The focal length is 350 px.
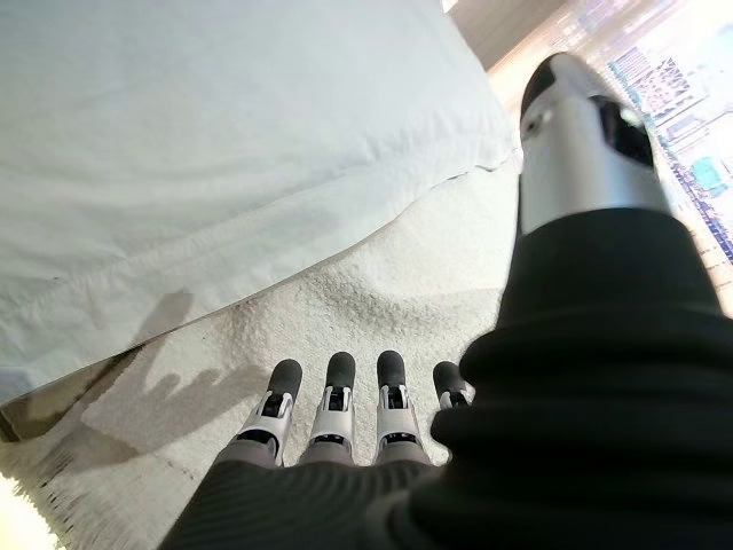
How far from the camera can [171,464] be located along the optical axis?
21.3cm

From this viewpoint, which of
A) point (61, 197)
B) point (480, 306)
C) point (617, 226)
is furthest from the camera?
point (480, 306)

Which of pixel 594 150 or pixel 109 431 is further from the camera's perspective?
pixel 109 431

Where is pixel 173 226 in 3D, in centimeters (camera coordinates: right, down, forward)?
(-10.1, -2.9, 19.2)

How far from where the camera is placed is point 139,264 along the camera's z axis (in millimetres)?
187

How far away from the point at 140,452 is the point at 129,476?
0.54 inches

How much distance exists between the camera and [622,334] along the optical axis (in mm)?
46

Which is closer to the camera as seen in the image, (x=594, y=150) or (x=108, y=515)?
(x=594, y=150)

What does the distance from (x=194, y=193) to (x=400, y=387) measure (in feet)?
0.52

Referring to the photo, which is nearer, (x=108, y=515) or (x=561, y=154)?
(x=561, y=154)

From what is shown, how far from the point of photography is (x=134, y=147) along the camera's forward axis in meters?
0.19

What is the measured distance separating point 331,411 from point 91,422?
0.608 feet

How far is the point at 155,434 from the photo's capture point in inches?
8.37

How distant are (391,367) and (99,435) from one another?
0.19m

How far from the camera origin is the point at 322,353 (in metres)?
0.23

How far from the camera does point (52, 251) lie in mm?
179

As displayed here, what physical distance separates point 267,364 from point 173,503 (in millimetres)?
94

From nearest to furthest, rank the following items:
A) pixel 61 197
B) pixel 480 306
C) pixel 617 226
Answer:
1. pixel 617 226
2. pixel 61 197
3. pixel 480 306

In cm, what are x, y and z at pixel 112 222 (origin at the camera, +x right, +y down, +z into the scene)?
(-12.8, -2.9, 18.5)

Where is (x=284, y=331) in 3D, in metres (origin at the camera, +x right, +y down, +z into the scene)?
(-0.046, 0.033, 0.220)

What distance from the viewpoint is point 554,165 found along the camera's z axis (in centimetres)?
6.3

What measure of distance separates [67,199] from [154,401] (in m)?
0.12

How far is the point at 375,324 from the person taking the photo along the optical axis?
24.0cm
